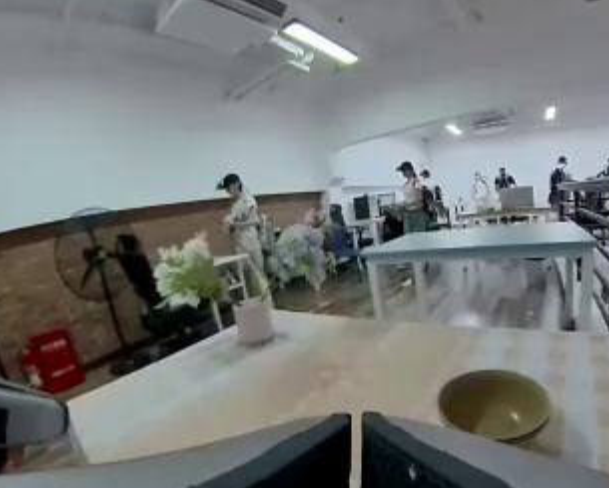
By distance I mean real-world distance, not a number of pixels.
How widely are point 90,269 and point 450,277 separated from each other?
12.295 feet

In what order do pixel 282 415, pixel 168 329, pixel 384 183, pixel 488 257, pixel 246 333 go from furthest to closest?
pixel 384 183
pixel 168 329
pixel 488 257
pixel 246 333
pixel 282 415

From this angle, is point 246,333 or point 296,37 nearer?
point 246,333

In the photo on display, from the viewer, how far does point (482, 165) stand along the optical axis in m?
4.392

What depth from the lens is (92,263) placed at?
242.1 cm

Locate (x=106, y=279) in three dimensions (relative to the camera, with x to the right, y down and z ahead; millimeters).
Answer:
(-1813, 288, 2574)

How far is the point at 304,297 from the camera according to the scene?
152.04 inches

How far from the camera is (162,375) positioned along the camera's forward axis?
58.5 cm

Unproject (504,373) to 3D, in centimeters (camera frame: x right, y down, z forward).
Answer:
(22.5, 14.7, 27.8)

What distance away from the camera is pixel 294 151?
4.493 metres

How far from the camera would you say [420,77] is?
3.669 m

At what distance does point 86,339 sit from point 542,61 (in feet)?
18.632

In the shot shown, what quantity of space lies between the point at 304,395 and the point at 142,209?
3067 mm

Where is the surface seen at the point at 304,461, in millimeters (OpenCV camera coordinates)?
(-2, 60, 72)

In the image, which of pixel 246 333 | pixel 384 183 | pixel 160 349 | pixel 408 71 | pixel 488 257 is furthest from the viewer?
pixel 384 183

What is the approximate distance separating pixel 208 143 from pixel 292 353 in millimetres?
3431

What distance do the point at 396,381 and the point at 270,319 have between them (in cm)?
35.9

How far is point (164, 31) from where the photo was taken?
2.238m

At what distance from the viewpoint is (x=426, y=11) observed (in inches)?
118.33

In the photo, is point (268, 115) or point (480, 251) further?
point (268, 115)

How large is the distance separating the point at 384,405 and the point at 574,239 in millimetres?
1265

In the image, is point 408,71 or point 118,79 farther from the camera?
point 408,71

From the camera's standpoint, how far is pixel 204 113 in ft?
11.354
